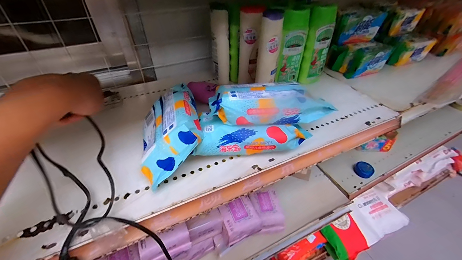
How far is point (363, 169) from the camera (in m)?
0.648
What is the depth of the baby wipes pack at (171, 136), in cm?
29.5
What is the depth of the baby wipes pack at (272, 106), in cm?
31.1
